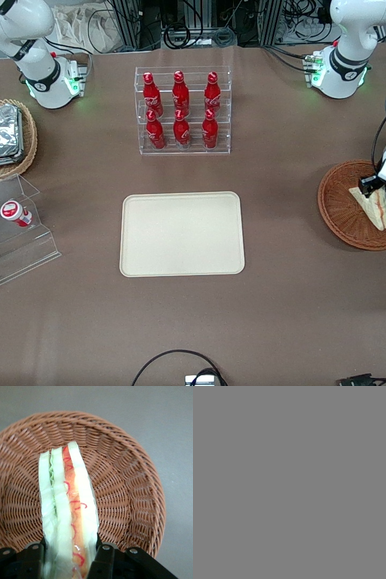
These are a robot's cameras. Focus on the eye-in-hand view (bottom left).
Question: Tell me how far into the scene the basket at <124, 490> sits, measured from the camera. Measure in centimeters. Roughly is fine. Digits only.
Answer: 26

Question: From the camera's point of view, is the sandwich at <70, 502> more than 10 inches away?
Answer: No.

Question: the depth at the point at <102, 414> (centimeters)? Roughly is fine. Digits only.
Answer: 27

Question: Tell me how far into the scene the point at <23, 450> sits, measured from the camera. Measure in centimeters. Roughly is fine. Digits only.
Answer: 24

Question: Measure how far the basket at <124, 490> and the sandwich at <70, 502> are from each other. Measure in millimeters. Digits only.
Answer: 143

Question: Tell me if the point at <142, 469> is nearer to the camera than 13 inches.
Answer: Yes.

